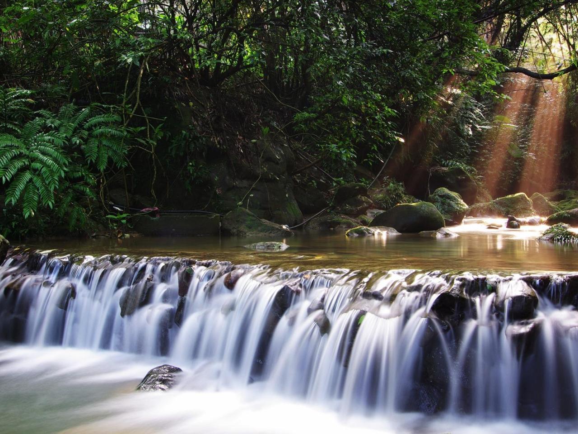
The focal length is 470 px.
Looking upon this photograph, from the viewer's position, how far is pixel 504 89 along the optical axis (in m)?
22.4

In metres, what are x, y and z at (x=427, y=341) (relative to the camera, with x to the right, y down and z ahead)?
(1.01, 0.90, 3.41)

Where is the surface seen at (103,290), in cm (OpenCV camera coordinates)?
(-204, 81, 518)

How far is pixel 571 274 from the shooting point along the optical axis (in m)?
3.50

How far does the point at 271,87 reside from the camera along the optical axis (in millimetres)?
12602

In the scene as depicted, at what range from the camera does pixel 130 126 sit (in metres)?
9.07

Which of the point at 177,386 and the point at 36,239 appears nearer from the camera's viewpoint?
the point at 177,386

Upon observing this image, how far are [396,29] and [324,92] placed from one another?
1.95 m

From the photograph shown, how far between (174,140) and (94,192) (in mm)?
2053

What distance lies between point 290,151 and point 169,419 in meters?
9.25

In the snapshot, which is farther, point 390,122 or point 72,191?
point 390,122

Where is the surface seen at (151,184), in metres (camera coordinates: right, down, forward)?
(-2.70, -0.64, 9.25)

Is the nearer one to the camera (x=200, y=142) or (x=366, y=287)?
(x=366, y=287)

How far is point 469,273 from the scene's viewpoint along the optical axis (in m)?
3.86

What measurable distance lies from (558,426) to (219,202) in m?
8.06

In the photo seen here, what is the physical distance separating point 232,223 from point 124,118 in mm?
2782

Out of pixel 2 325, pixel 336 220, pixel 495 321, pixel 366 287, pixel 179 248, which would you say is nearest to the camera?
pixel 495 321

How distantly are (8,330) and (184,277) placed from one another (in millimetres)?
2194

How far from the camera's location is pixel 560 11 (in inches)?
537

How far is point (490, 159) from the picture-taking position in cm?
2017

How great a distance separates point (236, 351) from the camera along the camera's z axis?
14.1ft

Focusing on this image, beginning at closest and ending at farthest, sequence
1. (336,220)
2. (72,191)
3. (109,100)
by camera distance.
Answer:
(72,191) → (109,100) → (336,220)

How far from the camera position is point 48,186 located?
259 inches
